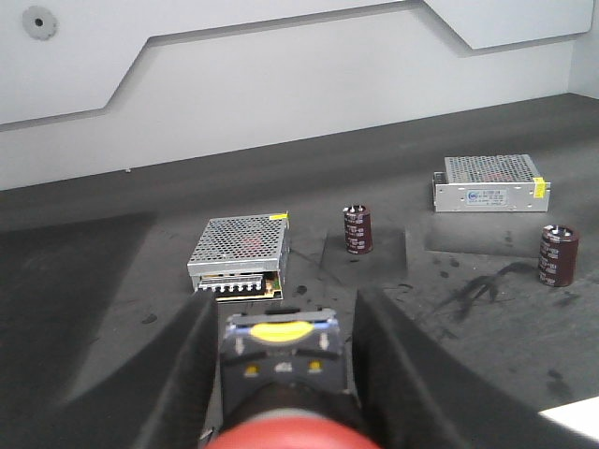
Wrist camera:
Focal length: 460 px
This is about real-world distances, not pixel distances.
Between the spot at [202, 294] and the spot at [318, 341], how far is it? 30 mm
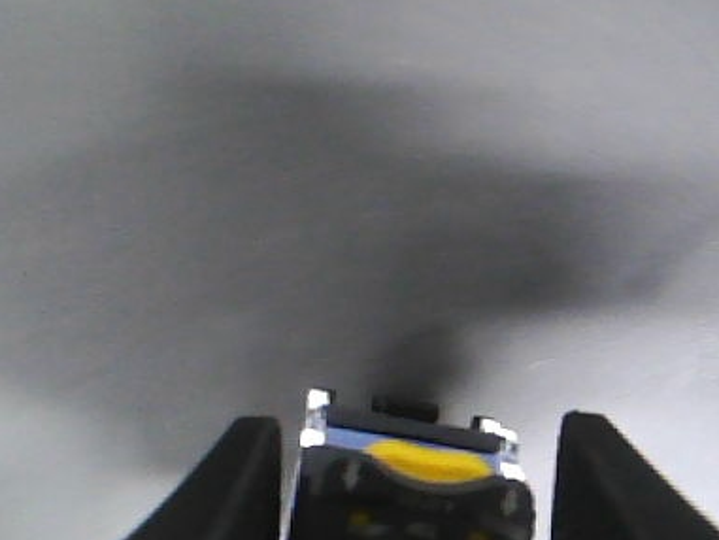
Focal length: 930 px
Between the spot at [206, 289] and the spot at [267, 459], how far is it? 56 mm
